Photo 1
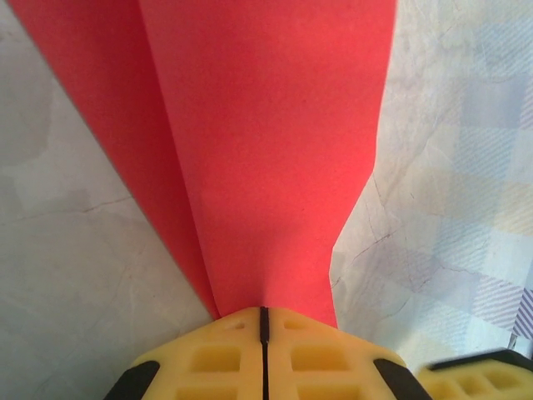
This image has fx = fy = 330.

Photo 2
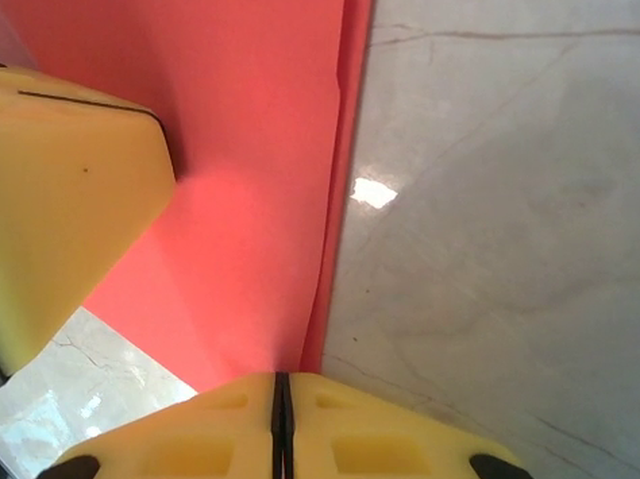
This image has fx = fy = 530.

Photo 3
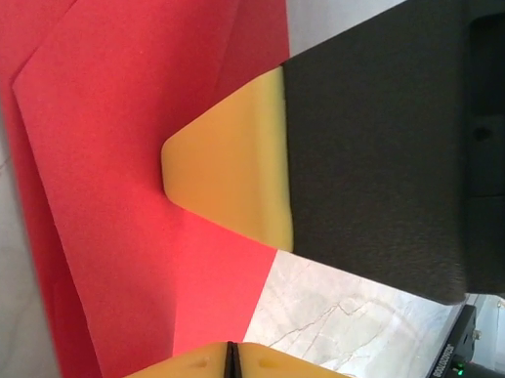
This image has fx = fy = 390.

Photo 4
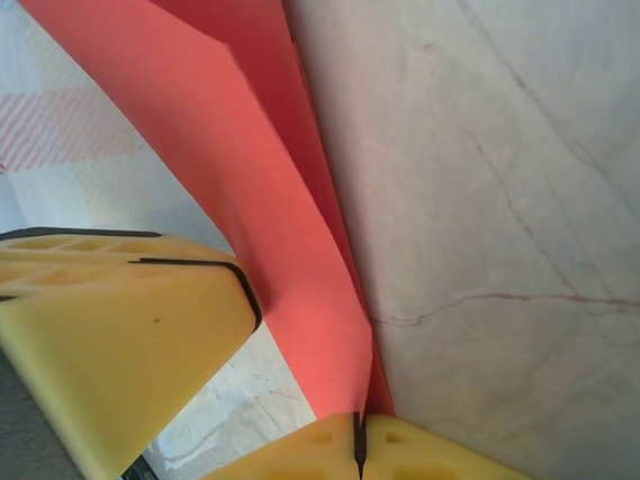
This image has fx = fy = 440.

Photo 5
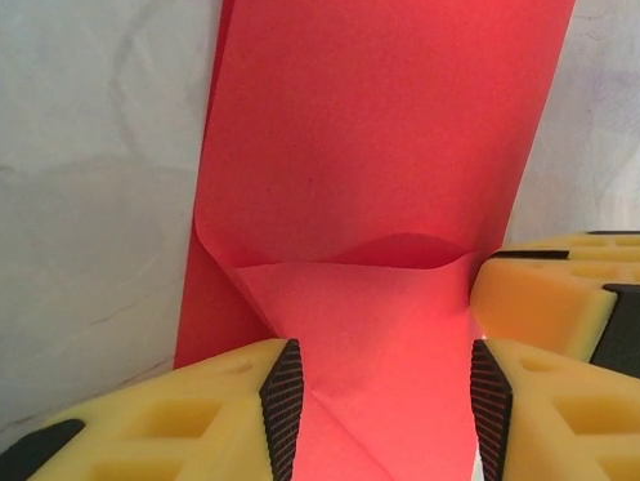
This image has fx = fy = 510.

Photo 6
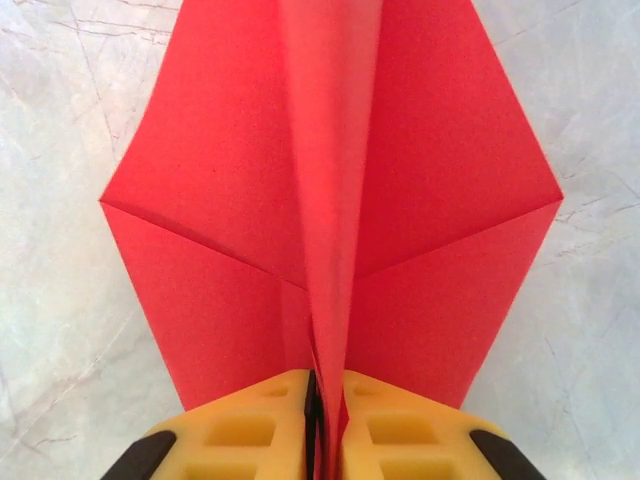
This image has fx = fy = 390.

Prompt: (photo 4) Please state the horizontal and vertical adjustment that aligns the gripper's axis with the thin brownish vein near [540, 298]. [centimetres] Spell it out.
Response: two centimetres right, five centimetres up

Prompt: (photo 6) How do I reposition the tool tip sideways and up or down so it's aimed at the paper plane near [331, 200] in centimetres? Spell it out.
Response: zero centimetres right, four centimetres up

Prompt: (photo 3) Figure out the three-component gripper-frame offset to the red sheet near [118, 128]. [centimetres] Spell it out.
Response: three centimetres left, five centimetres up, two centimetres forward

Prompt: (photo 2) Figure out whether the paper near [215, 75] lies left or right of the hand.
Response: left

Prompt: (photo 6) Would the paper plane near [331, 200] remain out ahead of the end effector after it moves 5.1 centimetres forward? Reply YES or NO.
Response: NO

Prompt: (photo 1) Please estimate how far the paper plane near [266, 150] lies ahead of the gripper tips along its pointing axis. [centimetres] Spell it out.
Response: one centimetre

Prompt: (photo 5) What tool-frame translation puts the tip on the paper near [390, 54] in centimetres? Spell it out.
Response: zero centimetres right, five centimetres up, three centimetres forward

